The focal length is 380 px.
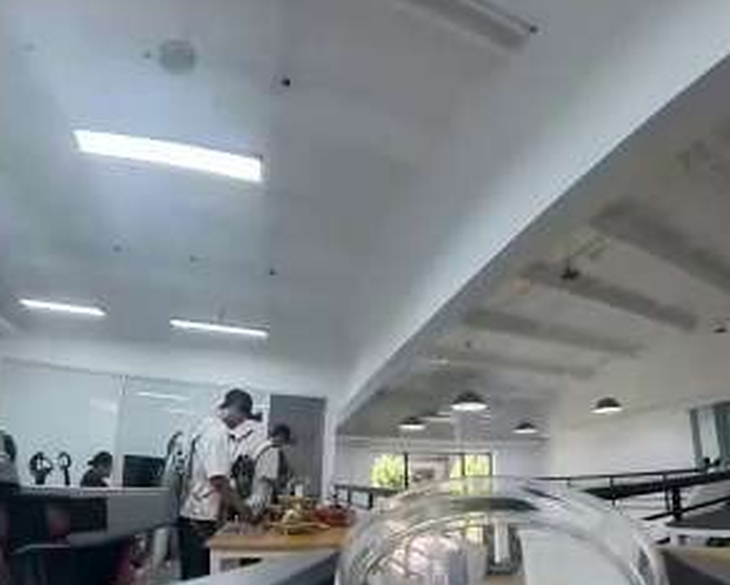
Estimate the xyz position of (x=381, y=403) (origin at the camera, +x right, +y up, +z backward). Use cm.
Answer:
(26.0, -220.8, -756.8)

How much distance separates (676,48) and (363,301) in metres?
4.610

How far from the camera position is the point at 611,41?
1204 millimetres

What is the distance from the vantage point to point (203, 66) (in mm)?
2704

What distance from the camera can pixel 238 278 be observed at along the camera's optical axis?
18.140 feet

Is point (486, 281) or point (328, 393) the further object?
point (328, 393)

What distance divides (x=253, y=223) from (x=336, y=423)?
126.15 inches

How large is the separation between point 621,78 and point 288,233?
3801mm

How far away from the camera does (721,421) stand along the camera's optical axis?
13.657 feet

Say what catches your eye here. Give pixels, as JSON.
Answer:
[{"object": "white basket", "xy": [588, 576]}]

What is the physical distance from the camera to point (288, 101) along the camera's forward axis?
2.940 metres

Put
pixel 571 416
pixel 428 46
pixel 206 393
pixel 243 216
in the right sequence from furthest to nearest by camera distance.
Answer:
1. pixel 571 416
2. pixel 206 393
3. pixel 243 216
4. pixel 428 46

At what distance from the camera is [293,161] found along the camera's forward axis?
351.5cm

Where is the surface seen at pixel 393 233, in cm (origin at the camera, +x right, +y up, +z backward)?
(28.2, 60.9, -405.5)

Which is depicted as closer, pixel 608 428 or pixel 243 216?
pixel 243 216

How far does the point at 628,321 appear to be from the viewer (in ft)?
17.103

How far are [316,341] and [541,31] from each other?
5241mm

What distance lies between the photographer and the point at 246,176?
2.464m
